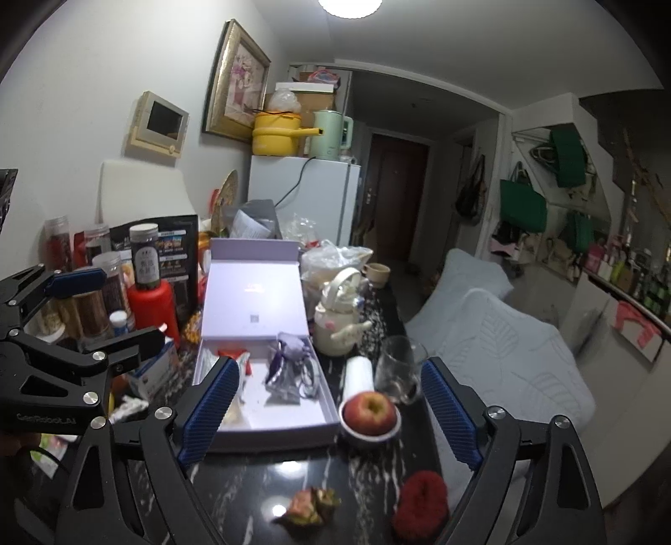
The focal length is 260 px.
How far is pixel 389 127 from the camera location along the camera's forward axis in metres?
3.18

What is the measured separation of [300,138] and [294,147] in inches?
3.90

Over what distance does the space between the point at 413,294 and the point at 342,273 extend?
265.8 cm

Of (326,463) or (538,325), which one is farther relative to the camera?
(538,325)

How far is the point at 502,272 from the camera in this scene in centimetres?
75.4

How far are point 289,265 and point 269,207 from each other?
209 mm

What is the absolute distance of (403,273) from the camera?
360.3cm

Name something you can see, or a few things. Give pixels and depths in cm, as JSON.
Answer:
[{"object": "fuzzy red scrunchie", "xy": [420, 500], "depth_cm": 23.0}, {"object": "apple", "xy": [370, 413], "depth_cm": 33.1}]

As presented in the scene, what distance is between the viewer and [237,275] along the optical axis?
22.95 inches

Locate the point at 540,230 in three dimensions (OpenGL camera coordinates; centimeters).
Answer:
(156.7, 41.6, -142.4)

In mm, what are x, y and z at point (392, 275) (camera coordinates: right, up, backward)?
(855, 143, -3469)

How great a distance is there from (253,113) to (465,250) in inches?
80.17

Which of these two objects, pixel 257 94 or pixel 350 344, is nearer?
pixel 350 344

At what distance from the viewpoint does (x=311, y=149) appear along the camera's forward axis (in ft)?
3.55

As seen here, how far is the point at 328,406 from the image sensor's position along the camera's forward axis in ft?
1.26

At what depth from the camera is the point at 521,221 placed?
1.44 meters

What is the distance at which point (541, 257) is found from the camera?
1.70m

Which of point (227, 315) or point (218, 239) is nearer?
point (227, 315)
